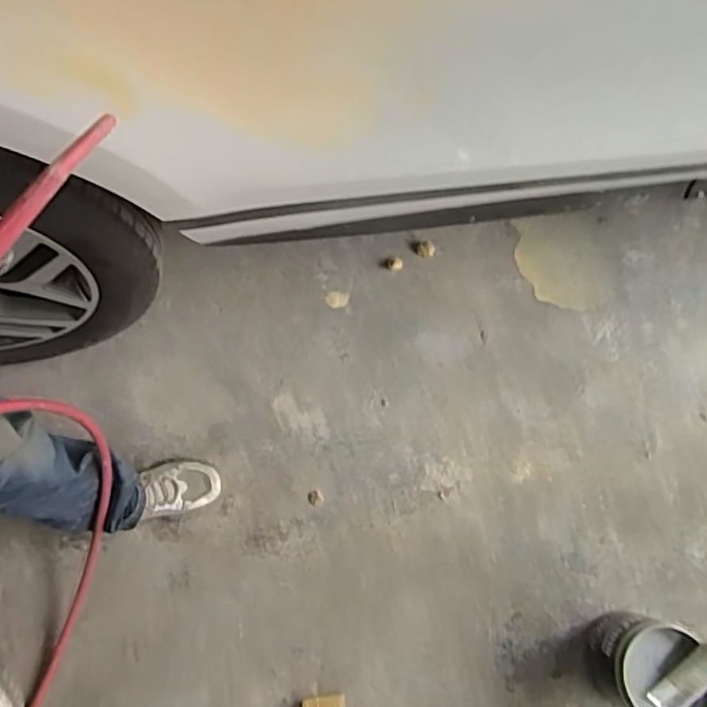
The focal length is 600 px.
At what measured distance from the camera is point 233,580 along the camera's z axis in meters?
1.11

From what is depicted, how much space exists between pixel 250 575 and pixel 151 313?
1.863 feet

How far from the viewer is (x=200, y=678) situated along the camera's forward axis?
1055 millimetres

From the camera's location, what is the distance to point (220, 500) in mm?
1153

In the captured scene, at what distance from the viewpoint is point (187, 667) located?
3.492 feet

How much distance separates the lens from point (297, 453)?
1178 millimetres

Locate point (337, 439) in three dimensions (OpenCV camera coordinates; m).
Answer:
(-0.031, 0.168, 1.182)

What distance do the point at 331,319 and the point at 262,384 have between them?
7.71 inches

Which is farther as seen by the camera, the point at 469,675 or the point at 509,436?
the point at 509,436

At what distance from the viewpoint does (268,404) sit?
121.3cm

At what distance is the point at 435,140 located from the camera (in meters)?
0.69

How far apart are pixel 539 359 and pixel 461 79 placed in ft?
2.40

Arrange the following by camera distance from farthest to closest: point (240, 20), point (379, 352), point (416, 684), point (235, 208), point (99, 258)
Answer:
point (379, 352)
point (416, 684)
point (99, 258)
point (235, 208)
point (240, 20)

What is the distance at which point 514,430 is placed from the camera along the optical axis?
1.17 meters

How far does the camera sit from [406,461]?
1.16 m

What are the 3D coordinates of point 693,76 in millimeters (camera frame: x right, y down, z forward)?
(380, -309, 656)

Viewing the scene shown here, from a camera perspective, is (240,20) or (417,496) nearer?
(240,20)

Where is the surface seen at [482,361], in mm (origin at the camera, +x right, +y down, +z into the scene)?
(260, 16, 1210)

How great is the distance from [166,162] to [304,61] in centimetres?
20.3

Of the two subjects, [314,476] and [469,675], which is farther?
[314,476]

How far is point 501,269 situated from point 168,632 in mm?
961

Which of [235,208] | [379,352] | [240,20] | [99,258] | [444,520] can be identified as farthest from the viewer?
[379,352]

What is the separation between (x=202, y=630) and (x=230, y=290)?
0.66 metres
